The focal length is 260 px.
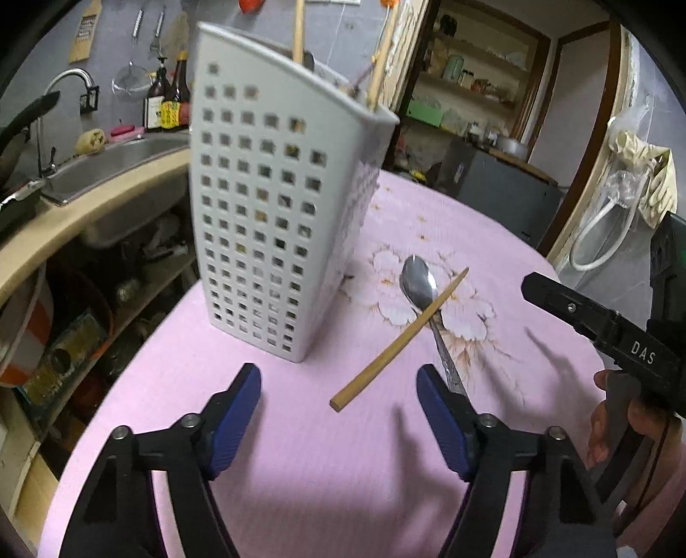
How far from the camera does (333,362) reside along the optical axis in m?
0.163

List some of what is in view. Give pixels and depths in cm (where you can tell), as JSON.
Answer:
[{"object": "sink", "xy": [107, 158]}, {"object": "pink cloth", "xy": [300, 451], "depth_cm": 11.9}, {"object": "white perforated utensil holder", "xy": [275, 214], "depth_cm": 9.5}]

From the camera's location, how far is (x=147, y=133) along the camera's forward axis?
524 millimetres

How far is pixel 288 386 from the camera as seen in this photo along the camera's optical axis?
14.4 cm

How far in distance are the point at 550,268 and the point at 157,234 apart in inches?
39.96

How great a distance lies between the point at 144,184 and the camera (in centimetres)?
28.1

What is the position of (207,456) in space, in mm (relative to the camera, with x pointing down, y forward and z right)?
(46, 60, -38)

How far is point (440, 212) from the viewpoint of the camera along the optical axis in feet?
1.251

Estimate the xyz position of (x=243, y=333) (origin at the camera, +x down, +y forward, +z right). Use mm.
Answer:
(21, 154, -59)

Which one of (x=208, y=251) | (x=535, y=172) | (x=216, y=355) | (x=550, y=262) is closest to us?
(x=208, y=251)

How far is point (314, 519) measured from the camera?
0.093 meters

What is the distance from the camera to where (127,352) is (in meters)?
0.662

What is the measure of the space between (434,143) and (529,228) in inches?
42.39

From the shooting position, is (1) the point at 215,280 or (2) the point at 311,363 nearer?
(1) the point at 215,280

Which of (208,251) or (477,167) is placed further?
(477,167)

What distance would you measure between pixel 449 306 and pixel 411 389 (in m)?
0.105

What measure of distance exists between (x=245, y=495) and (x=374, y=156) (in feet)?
0.546

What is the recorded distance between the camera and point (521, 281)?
0.317 metres
